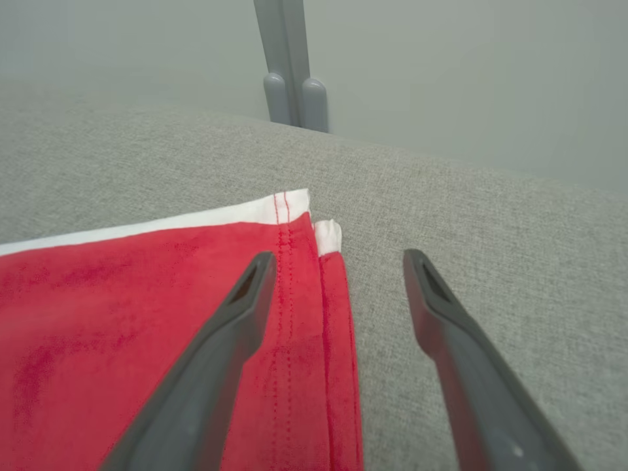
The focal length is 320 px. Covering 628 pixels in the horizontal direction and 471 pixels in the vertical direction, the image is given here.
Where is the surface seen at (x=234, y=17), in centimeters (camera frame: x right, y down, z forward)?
(-11.3, -31.0, 45.9)

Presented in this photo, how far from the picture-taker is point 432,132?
47.6cm

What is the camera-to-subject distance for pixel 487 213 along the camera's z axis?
0.182 m

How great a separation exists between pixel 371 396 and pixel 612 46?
0.434 meters

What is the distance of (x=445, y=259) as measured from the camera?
16.1 cm

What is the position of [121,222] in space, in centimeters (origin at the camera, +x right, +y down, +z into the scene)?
(-10.4, -0.7, 17.8)

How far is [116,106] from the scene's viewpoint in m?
0.268

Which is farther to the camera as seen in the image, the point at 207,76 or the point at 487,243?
the point at 207,76

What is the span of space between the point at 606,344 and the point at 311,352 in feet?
0.416

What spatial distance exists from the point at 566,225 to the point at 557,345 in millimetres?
80

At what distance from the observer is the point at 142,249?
0.161 meters

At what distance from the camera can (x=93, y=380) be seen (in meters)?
0.124

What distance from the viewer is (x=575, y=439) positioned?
0.111m

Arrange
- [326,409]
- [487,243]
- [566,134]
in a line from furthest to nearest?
[566,134], [487,243], [326,409]

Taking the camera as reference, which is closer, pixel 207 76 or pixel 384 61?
pixel 384 61

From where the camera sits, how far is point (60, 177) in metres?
0.205

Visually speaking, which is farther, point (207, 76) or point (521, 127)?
point (207, 76)

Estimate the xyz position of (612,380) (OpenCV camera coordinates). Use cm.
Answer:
(12.1, 5.9, 12.2)

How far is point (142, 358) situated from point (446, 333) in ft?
0.380

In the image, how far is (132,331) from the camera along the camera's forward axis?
0.136 m

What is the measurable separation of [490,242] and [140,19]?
24.66 inches

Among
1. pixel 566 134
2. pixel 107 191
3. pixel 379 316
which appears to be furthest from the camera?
pixel 566 134

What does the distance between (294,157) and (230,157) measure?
4.3cm
